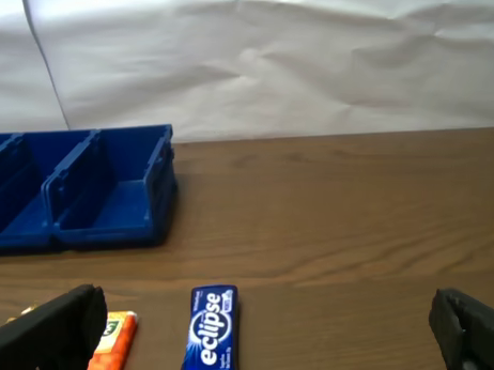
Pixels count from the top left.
How far would my fingertips travel in a straight line to get to the blue three-compartment tray seen at column 44, row 191?
[1] 0.324 m
[2] 0.183 m

[1]

